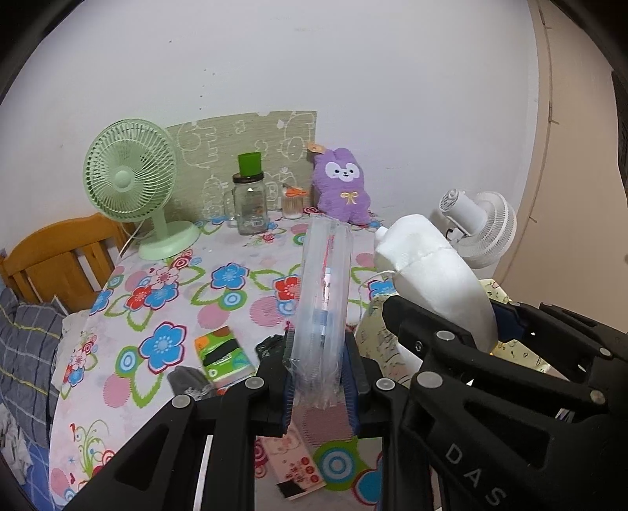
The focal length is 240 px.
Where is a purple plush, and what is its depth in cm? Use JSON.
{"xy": [343, 188], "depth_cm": 56.0}
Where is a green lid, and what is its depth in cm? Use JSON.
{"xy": [249, 164], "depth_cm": 46.3}
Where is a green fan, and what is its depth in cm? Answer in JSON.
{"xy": [133, 184], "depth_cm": 32.5}
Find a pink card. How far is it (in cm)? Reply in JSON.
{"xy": [294, 460], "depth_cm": 18.4}
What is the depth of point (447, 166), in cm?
71.1
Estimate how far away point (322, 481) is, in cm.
16.8
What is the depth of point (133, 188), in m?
0.33
